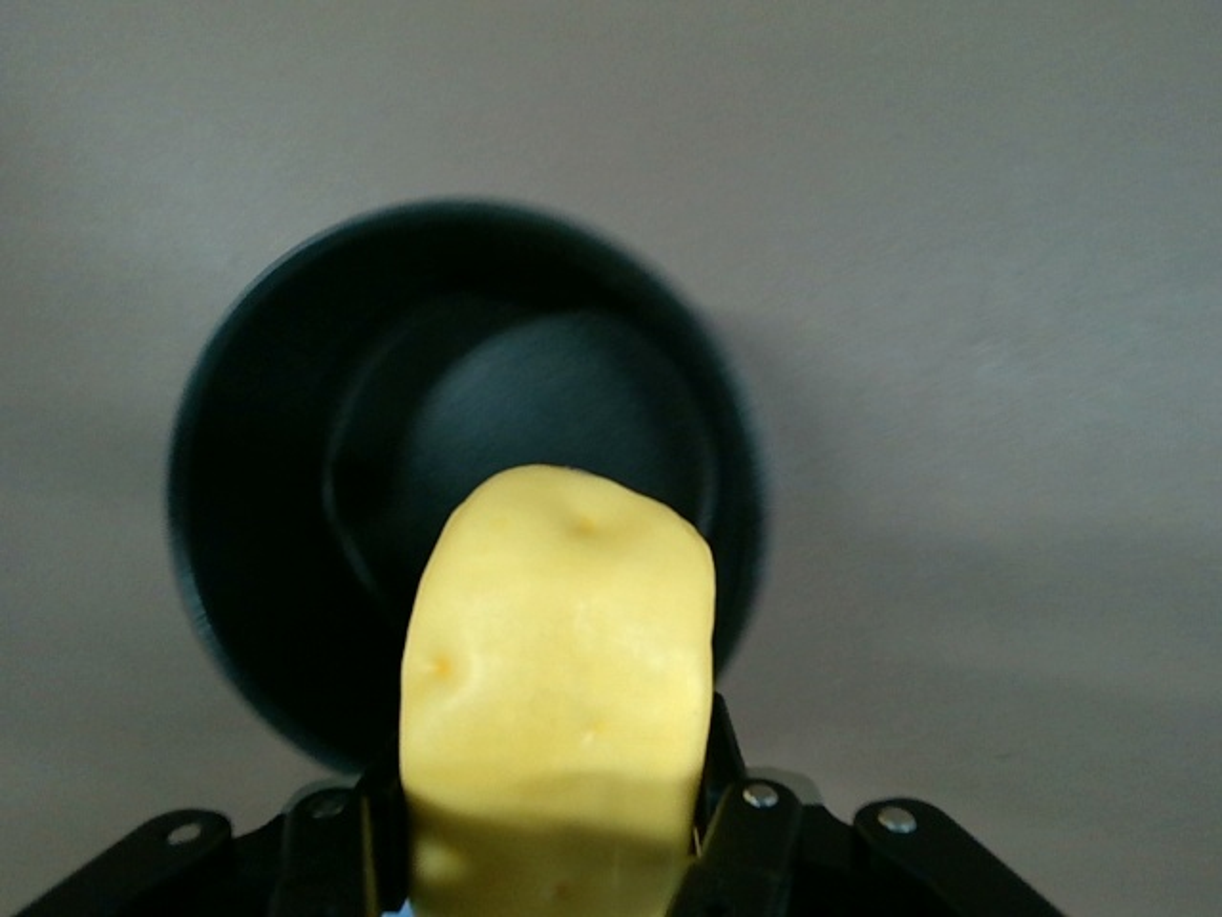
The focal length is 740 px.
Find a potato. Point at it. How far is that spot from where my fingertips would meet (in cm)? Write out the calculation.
Where the fingertips would meet: pixel (567, 730), depth ≈ 16.4 cm
Potato: pixel (558, 658), depth ≈ 12.1 cm
Ahead = object depth - fingertip depth = 12.1 - 16.4 = -4.3 cm
Right of the fingertips ≈ 0.1 cm
Down from the fingertips ≈ -2.8 cm
Distance = √(ahead² + right² + down²) = √((-4.3)² + 0.1² + (-2.8)²) = 5.1 cm
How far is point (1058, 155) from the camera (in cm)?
26.3
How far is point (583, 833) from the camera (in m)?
0.120
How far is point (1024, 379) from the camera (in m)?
0.269
